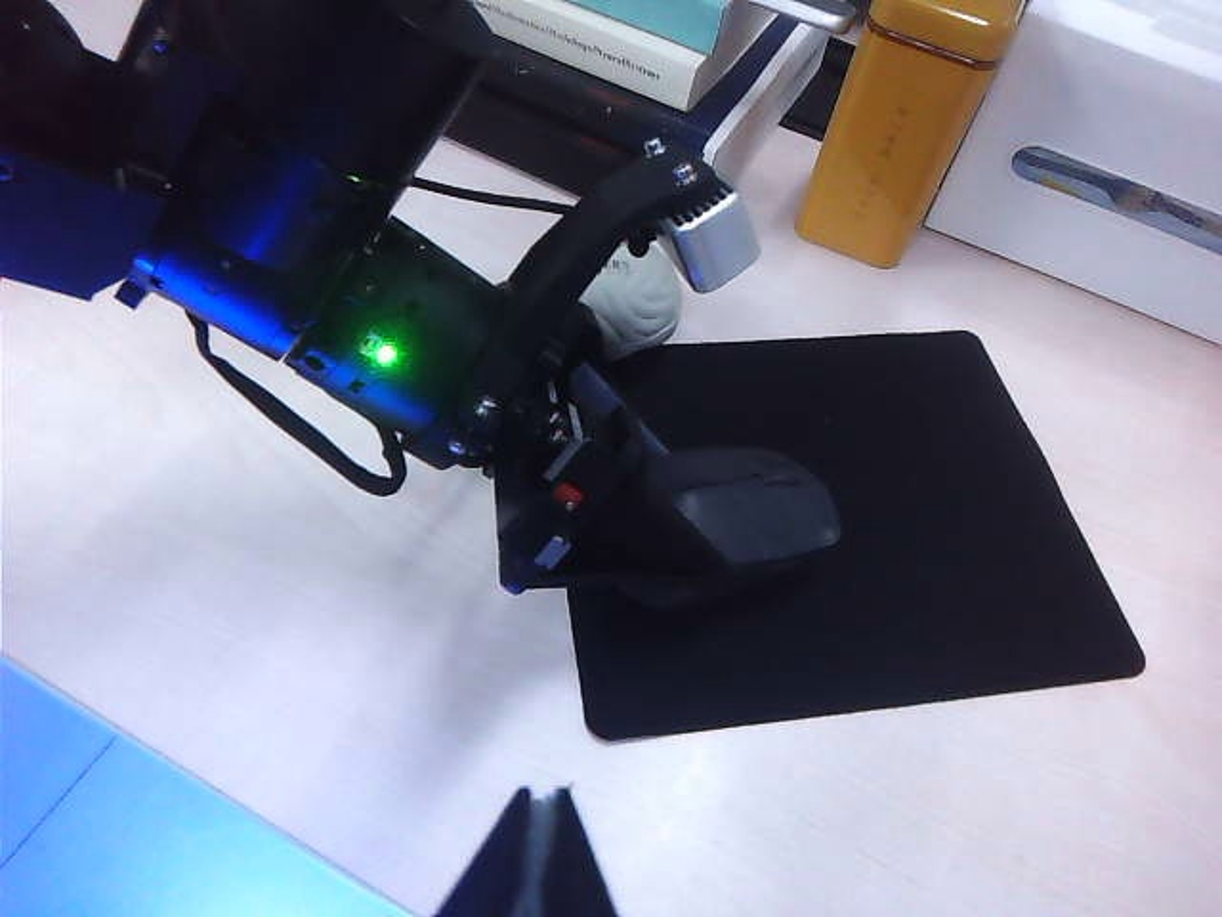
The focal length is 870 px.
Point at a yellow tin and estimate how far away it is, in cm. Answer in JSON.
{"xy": [902, 115], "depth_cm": 39.8}
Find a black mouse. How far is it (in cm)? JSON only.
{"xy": [749, 512], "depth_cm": 31.1}
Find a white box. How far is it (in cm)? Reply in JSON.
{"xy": [1108, 161], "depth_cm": 41.4}
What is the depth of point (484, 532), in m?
0.343
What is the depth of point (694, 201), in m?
0.247
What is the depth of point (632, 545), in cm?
28.8
